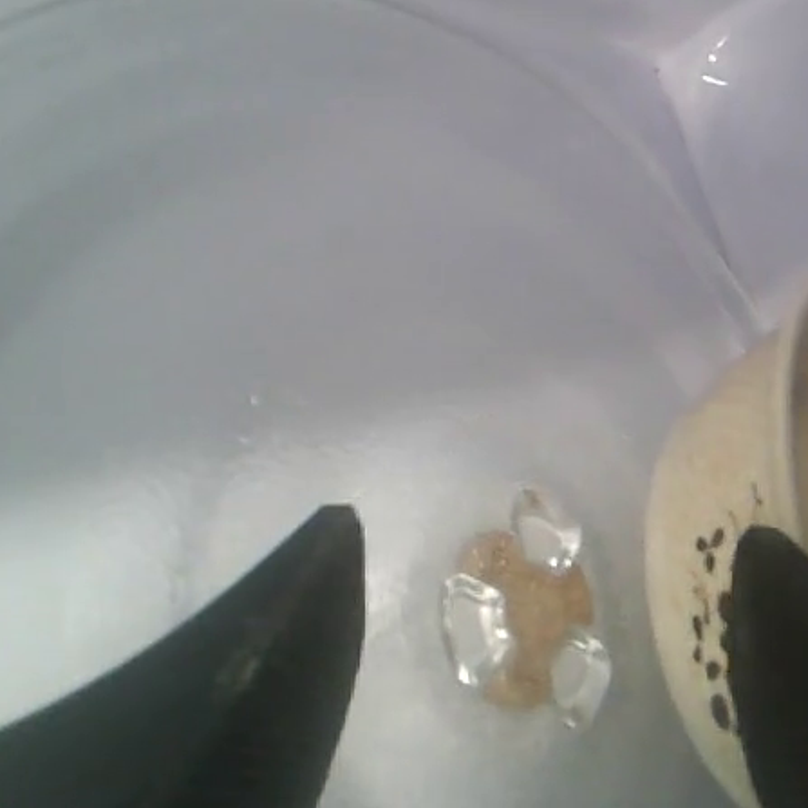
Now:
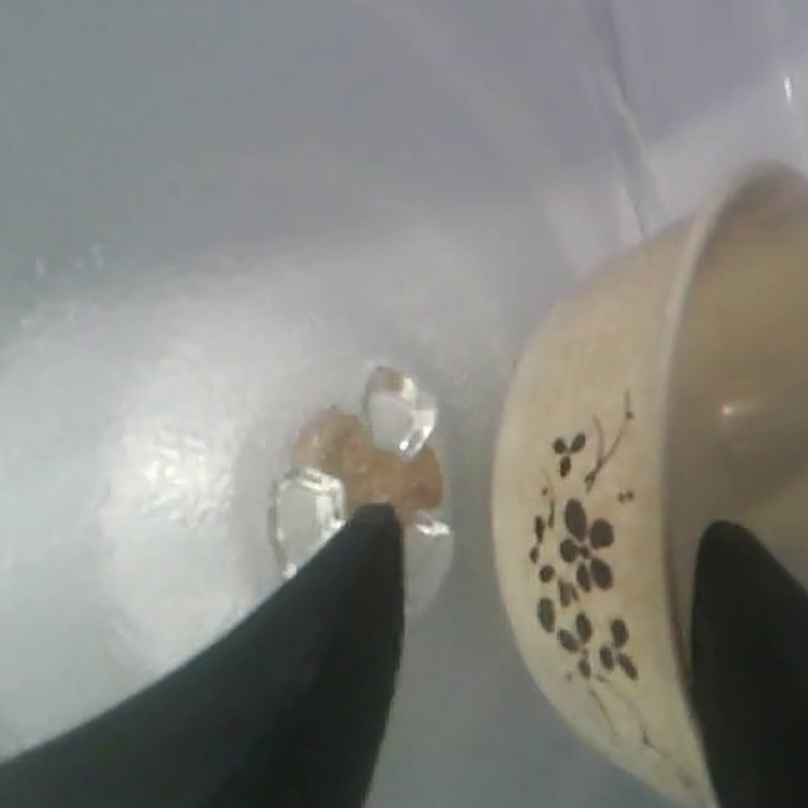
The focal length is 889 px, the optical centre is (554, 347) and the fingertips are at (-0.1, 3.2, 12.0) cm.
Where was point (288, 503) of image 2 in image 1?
[456, 610]
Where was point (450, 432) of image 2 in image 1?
[596, 551]
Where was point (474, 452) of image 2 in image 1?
[621, 572]
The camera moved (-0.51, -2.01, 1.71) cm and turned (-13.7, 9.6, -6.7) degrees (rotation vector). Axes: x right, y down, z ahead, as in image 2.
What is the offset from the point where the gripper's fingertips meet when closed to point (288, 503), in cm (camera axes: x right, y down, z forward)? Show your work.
In image 1: (456, 610)
Lens distortion: small
With the camera's turn undone = (456, 610) rotated by (13.7, -9.6, 6.7) degrees = (290, 374)
Disparity in y = 374 - 503 = -129 px
Pixels from centre = 374 - 347 = 27 px
Depth = (focal length * move down - pixels from centre * move ahead) / disparity = (889 * (-2.01) - 27 * 1.71) / (-129) = (-1786.89 - 46.17) / (-129) = -1833.06 / (-129) = 14.2 cm
Right of the camera = (x - centre x) * depth / focal length = (288 - 554) * 14.2 / 889 = -4.2 cm
Down from the camera = (y - centre y) * depth / focal length = (503 - 347) * 14.2 / 889 = 2.5 cm
From the fingertips = (right, down, depth) - fingertips = (-4.2, 2.5, 14.2) - (-0.1, 3.2, 12.0) = (-4.1, -0.7, 2.2) cm
Would closing now pinch that exact spot? no
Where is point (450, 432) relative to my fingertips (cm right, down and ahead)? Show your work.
In image 1: (596, 551)
Lens distortion: small
With the camera's turn undone = (596, 551) rotated by (13.7, -9.6, 6.7) degrees = (436, 330)
Disparity in y = 330 - 432 = -102 px
Pixels from centre = 330 - 347 = -17 px
Depth = (focal length * move down - pixels from centre * move ahead) / disparity = (889 * (-2.01) - (-17) * 1.71) / (-102) = (-1786.89 - (-29.07)) / (-102) = -1757.82 / (-102) = 17.2 cm
Right of the camera = (x - centre x) * depth / focal length = (450 - 554) * 17.2 / 889 = -2.0 cm
Down from the camera = (y - centre y) * depth / focal length = (432 - 347) * 17.2 / 889 = 1.6 cm
From the fingertips = (right, down, depth) - fingertips = (-2.0, 1.6, 17.2) - (-0.1, 3.2, 12.0) = (-1.9, -1.6, 5.2) cm
Would closing now pinch that exact spot? no
